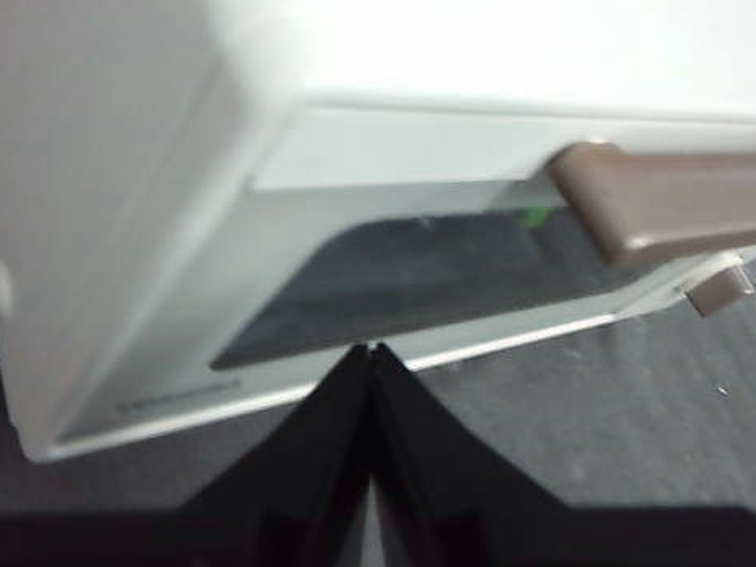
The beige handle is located 10.3 cm from the end effector's fingertips.
